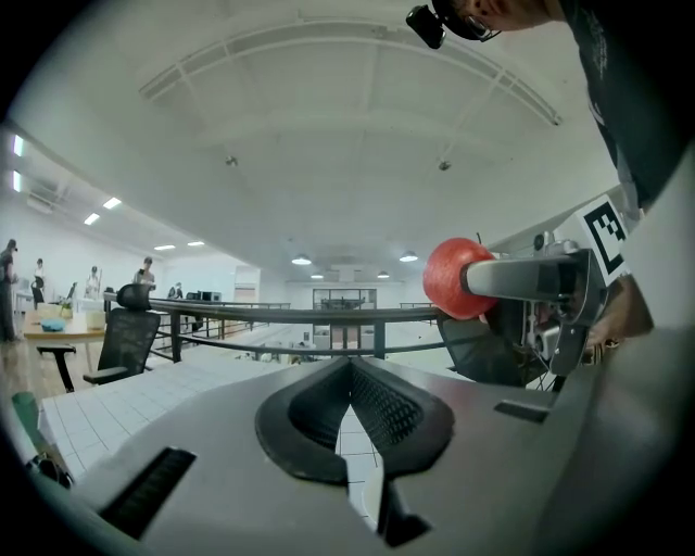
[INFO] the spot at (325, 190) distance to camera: 125.8 in.
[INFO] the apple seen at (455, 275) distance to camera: 4.8 in.
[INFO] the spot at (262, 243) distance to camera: 173.0 in.
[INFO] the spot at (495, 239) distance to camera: 112.2 in.
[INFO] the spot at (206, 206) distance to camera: 91.5 in.
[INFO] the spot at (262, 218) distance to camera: 156.5 in.
